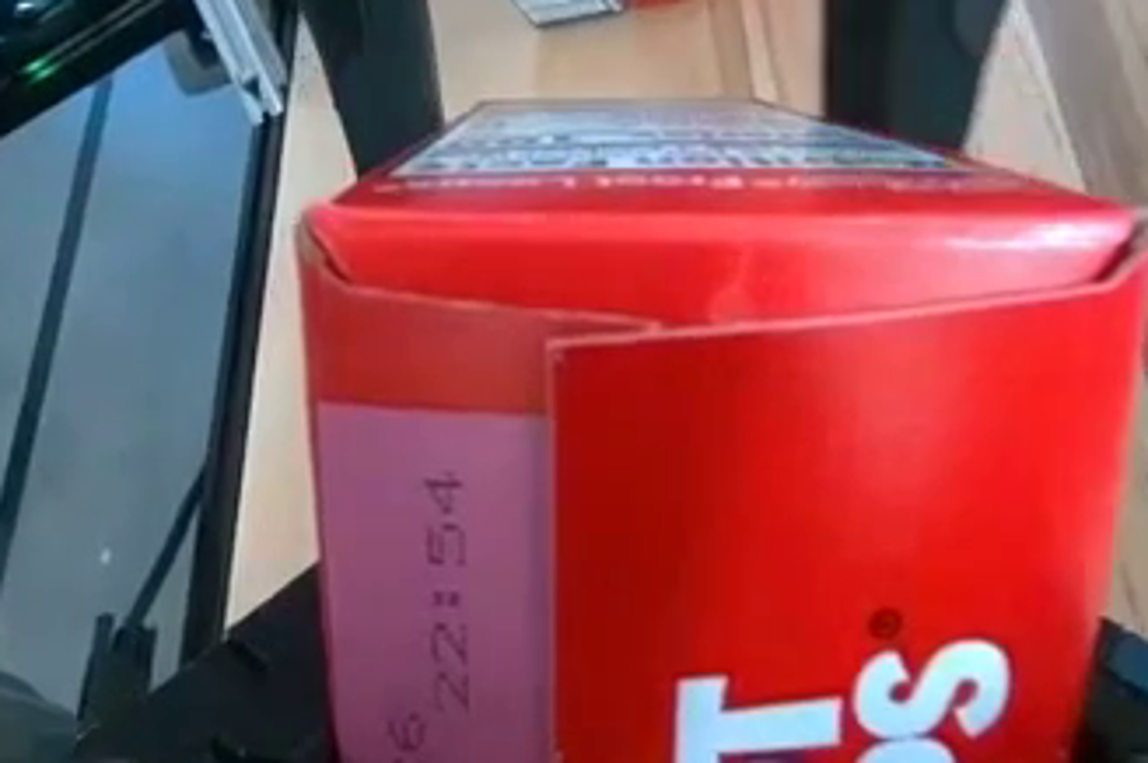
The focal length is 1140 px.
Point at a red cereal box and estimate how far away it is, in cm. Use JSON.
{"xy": [722, 337], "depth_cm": 5.1}
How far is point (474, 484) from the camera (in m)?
0.05
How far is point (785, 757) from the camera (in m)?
0.06
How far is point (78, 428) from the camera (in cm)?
194.7
